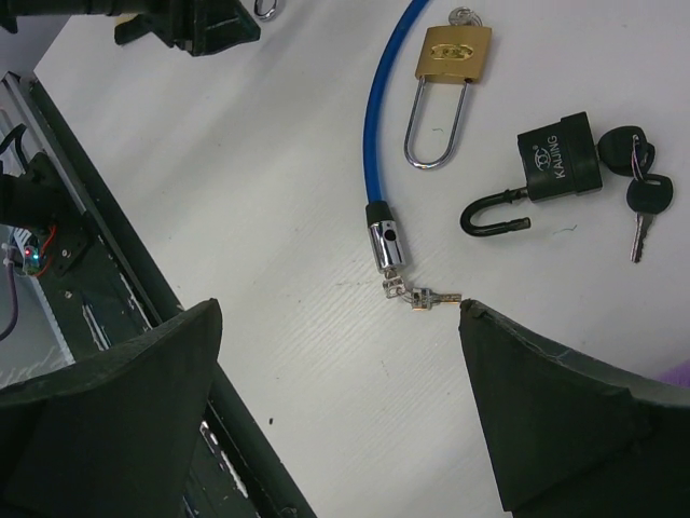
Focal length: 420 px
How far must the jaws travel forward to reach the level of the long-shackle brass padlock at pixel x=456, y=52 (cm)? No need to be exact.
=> 28 centimeters.
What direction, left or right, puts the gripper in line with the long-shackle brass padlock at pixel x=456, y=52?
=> Right.
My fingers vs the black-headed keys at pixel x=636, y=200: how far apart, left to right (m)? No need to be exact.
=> 0.21 meters to the right.
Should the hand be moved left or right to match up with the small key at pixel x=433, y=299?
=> Right.
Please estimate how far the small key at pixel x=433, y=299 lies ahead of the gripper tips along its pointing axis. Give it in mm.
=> 110 millimeters.
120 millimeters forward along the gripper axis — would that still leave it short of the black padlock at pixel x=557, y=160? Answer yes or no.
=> Yes.
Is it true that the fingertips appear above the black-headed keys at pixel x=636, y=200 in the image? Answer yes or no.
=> No.
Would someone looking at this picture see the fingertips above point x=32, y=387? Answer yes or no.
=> Yes.
